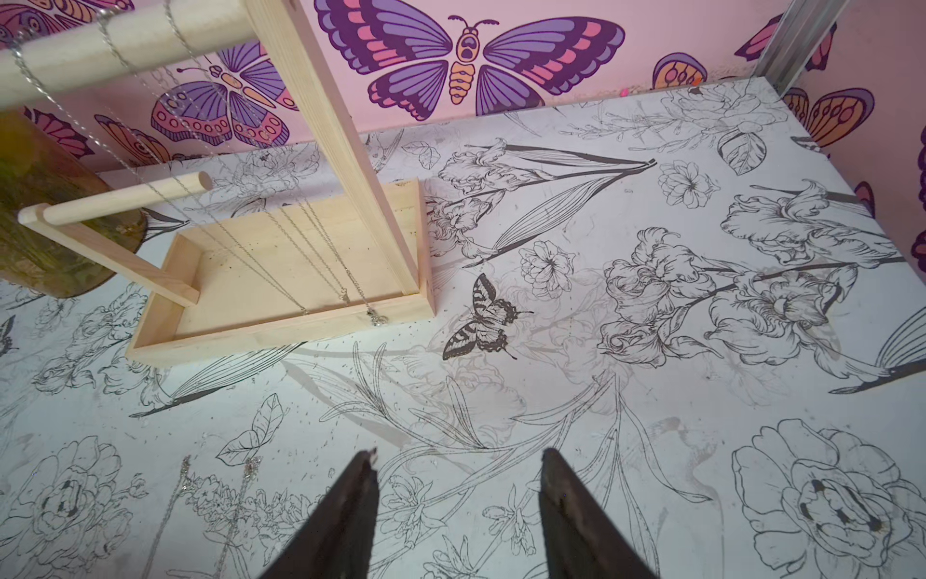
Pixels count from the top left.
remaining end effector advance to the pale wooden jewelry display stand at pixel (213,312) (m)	0.256
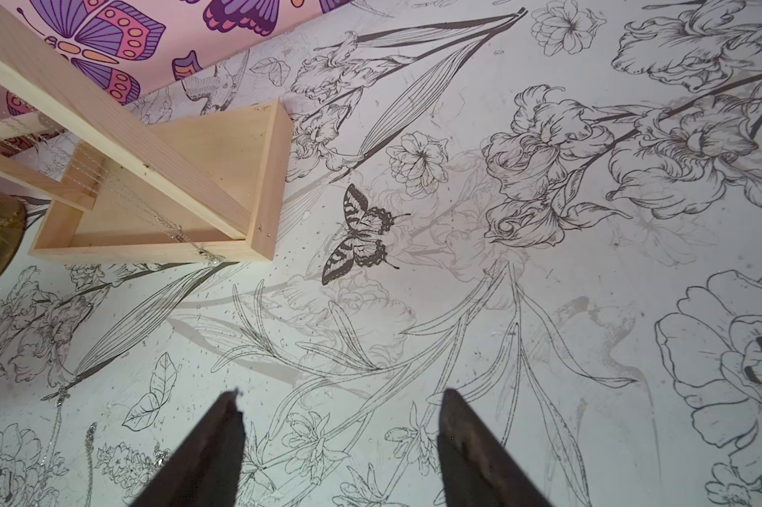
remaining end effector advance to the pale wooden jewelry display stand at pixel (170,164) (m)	0.157
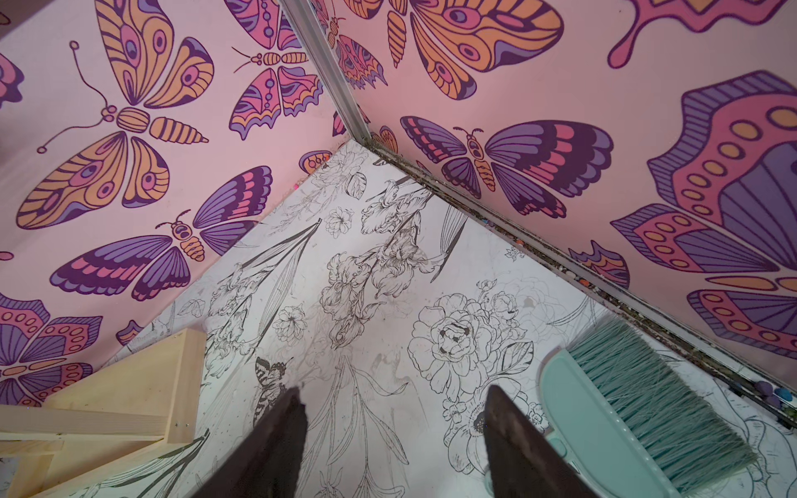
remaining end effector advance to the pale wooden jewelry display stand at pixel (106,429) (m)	0.132
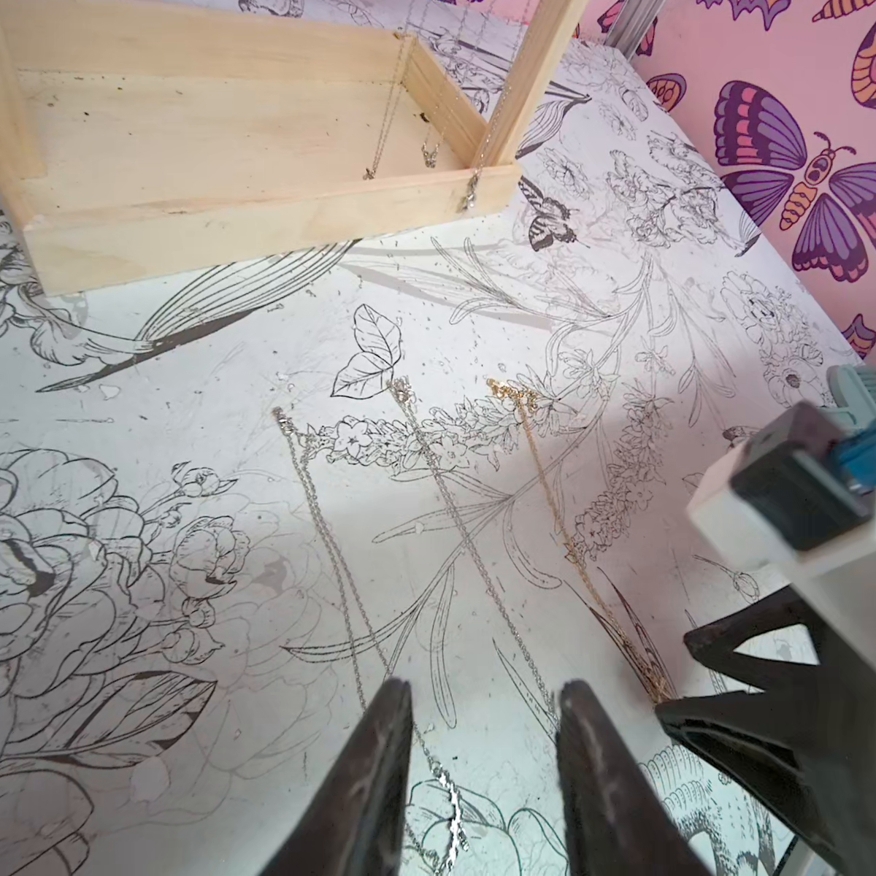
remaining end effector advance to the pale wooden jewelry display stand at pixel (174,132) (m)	0.276
